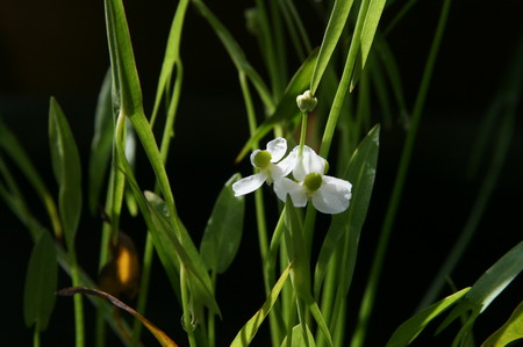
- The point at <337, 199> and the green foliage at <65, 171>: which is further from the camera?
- the green foliage at <65, 171>
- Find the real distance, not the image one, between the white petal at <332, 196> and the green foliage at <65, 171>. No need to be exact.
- ~12 centimetres
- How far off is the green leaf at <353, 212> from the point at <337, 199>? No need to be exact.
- ~5 centimetres
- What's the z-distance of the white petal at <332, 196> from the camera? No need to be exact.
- ~32 centimetres
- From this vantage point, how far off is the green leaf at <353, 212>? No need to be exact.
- ~37 centimetres
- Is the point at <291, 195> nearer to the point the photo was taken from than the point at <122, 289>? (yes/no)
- yes
